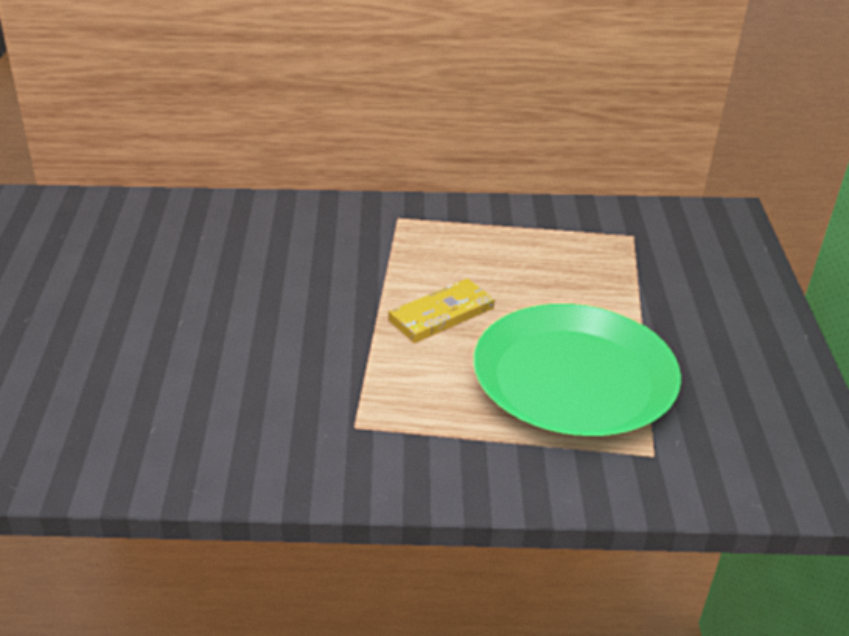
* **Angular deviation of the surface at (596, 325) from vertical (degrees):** 53°
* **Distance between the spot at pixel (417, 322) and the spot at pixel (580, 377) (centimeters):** 18.0cm
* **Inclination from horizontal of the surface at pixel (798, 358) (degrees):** 0°
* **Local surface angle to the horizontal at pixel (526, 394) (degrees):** 0°
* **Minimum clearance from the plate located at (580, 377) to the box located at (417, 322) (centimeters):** 3.6cm
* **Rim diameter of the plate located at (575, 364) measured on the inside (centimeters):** 20.1cm
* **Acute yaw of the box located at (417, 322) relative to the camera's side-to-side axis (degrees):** 37°
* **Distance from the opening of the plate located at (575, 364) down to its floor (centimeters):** 1.8cm
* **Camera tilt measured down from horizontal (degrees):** 38°
